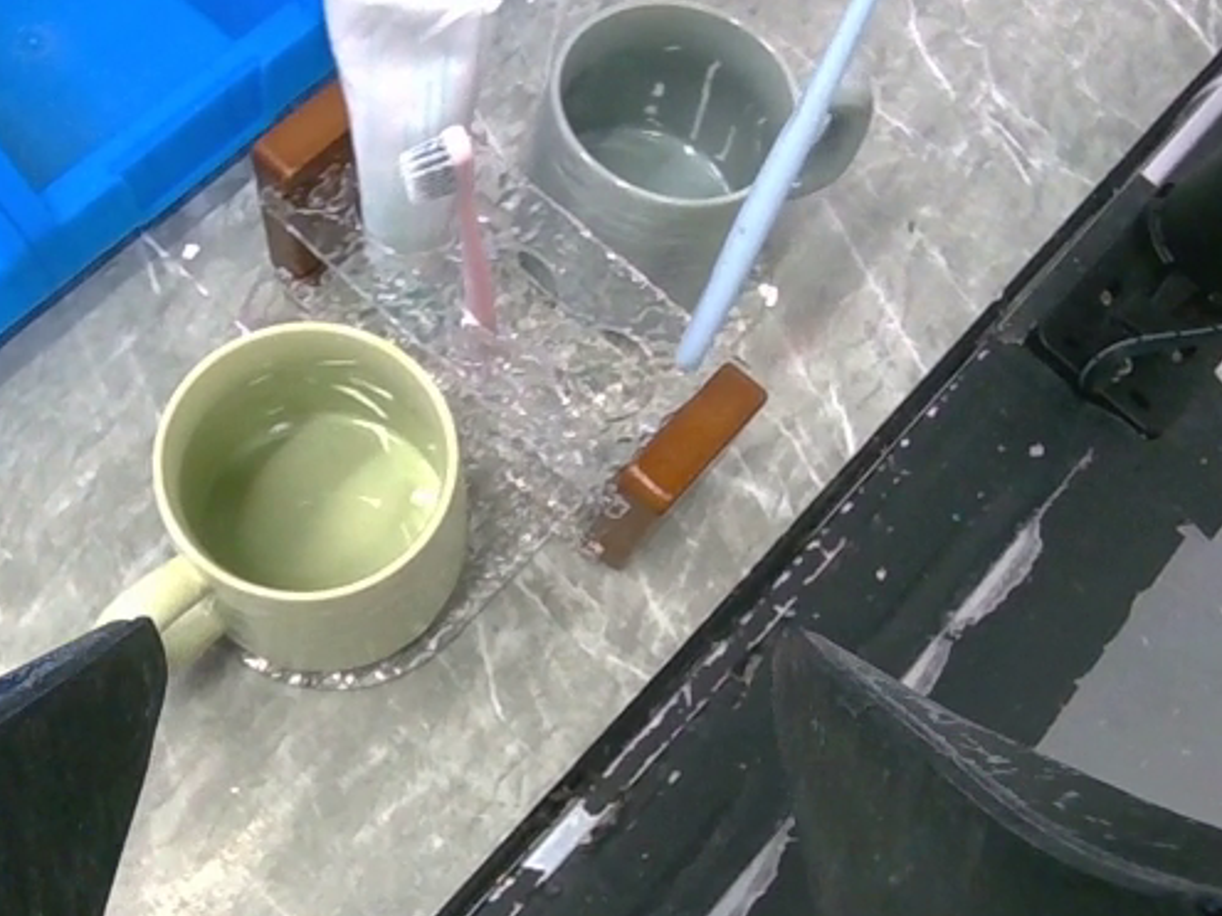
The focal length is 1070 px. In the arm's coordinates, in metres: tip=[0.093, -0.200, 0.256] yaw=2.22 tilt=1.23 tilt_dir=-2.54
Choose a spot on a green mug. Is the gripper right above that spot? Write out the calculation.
Green mug: at (312, 492)
Spot straight below the gripper: (401, 803)
Offset right in the image ≈ -0.039 m
Offset up in the image ≈ 0.115 m
Image right, in the arm's axes = (cos(yaw), sin(yaw)) = (cos(2.22), sin(2.22)) = (-0.605, 0.797)
Image up, in the arm's axes = (-sin(yaw), cos(yaw)) = (-0.797, -0.605)
Move = offset right × image right + offset up × image up = -0.039 × (-0.605, 0.797) + 0.115 × (-0.797, -0.605) = (-0.068, -0.101) m
New position = tip + move = (0.093, -0.200) + (-0.068, -0.101) = (0.025, -0.301) m
Length of the move = √((-0.068)² + (-0.101)²) = 0.122 m
Lined up (within 0.02 m)? 0.122 ≥ 0.02, so no
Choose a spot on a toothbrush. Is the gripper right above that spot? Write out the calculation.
Toothbrush: at (435, 161)
Spot straight below the gripper: (401, 803)
Offset right in the image ≈ -0.004 m
Offset up in the image ≈ 0.129 m
Image right, in the arm's axes = (cos(yaw), sin(yaw)) = (cos(2.22), sin(2.22)) = (-0.605, 0.797)
Image up, in the arm's axes = (-sin(yaw), cos(yaw)) = (-0.797, -0.605)
Move = offset right × image right + offset up × image up = -0.004 × (-0.605, 0.797) + 0.129 × (-0.797, -0.605) = (-0.100, -0.081) m
New position = tip + move = (0.093, -0.200) + (-0.100, -0.081) = (-0.007, -0.281) m
Length of the move = √((-0.100)² + (-0.081)²) = 0.129 m
Lined up (within 0.02 m)? 0.129 ≥ 0.02, so no
